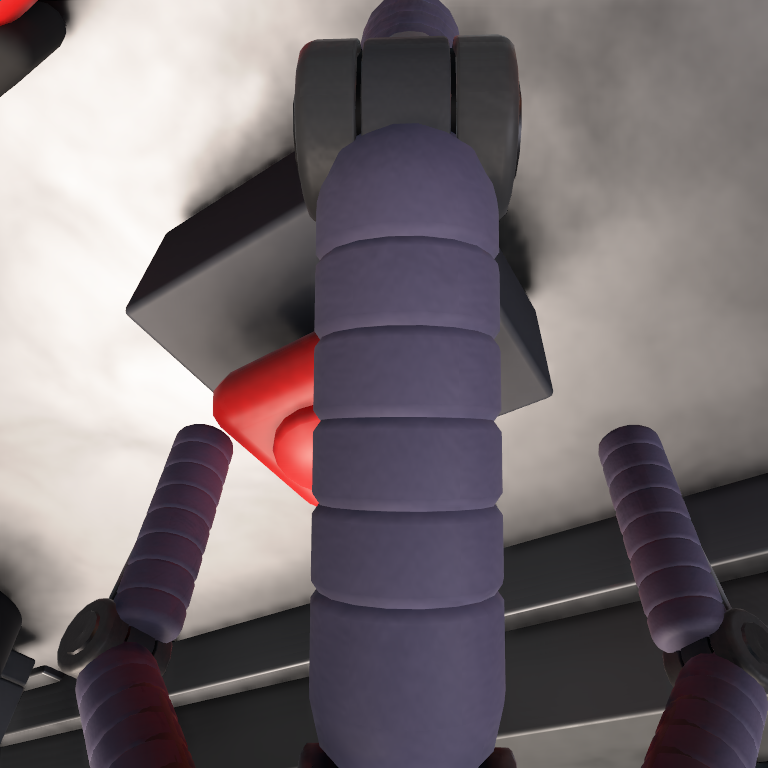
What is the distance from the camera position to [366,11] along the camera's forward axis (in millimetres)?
146

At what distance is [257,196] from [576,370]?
12.4 cm

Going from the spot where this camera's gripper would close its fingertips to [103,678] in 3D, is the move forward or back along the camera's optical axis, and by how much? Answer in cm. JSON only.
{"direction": "back", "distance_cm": 2.5}

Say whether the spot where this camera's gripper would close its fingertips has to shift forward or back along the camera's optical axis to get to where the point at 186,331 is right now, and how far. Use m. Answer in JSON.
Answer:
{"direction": "forward", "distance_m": 0.026}

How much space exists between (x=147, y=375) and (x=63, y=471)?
0.077 m

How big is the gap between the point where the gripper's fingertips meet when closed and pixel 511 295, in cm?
4.7

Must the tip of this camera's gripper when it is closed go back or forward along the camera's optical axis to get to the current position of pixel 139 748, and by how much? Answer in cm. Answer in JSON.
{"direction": "back", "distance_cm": 3.8}

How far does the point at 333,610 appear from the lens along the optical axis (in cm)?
4.2

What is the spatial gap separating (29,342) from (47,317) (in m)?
0.015

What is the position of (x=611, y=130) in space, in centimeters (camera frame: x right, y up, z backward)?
(5.8, 6.5, -16.3)

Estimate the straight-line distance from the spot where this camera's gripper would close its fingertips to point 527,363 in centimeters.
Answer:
4.2

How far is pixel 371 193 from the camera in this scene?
43 millimetres

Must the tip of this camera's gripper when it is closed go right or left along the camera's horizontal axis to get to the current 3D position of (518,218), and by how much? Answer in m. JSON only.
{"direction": "right", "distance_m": 0.032}

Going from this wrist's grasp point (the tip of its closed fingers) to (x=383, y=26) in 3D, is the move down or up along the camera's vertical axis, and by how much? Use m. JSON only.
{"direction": "up", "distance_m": 0.034}

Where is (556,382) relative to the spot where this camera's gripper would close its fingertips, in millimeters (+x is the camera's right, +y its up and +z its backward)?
(55, -7, -92)

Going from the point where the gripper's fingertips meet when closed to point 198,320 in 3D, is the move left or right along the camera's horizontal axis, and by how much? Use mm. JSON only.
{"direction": "left", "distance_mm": 51}

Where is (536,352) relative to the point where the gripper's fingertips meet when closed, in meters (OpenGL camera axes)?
(0.034, 0.000, -0.036)

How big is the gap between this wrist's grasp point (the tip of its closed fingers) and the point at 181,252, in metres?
0.067

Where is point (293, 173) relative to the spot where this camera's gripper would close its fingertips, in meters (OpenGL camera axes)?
(-0.027, 0.042, -0.018)

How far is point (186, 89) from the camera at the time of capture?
16.0cm
